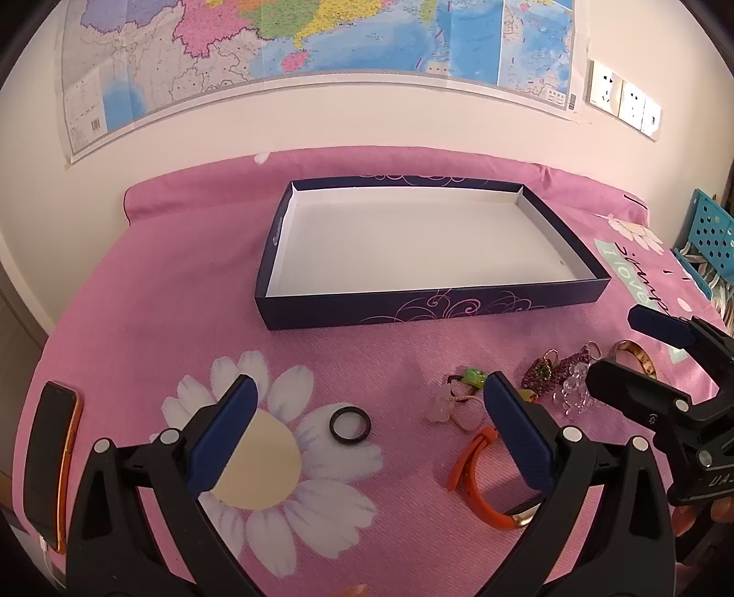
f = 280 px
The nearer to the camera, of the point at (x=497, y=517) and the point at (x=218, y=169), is the point at (x=497, y=517).
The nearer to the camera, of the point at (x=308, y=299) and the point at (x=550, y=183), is the point at (x=308, y=299).
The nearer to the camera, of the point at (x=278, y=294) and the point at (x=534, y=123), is the point at (x=278, y=294).
